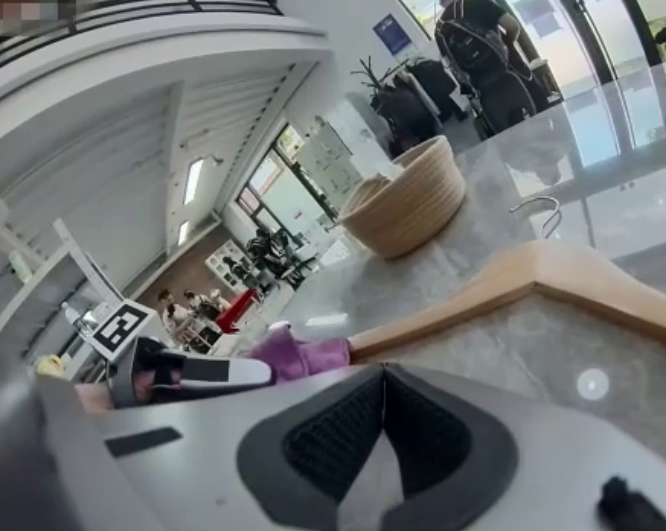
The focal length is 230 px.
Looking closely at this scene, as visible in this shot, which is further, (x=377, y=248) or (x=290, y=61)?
(x=290, y=61)

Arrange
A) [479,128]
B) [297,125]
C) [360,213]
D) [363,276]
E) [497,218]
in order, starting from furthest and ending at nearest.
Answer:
[297,125], [479,128], [363,276], [360,213], [497,218]

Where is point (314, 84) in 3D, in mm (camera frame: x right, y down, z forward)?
(-390, -2691, 2943)

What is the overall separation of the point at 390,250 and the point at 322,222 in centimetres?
496.6

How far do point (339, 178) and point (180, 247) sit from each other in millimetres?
4647

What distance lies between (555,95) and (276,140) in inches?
182.50

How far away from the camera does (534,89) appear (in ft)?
2.701

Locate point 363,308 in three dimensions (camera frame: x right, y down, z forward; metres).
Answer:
(0.038, 0.056, 0.295)

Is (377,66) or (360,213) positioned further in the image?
(377,66)

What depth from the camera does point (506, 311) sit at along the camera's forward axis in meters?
0.133

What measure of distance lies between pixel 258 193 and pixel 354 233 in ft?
19.899

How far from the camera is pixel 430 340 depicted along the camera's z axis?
171 millimetres

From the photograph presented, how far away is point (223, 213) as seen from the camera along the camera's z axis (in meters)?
6.242

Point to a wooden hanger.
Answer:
(624, 297)

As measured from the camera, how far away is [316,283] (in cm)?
52.3

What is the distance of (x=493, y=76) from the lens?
0.879m

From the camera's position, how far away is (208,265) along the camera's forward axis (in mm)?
5852

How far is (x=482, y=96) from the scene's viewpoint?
0.989 m
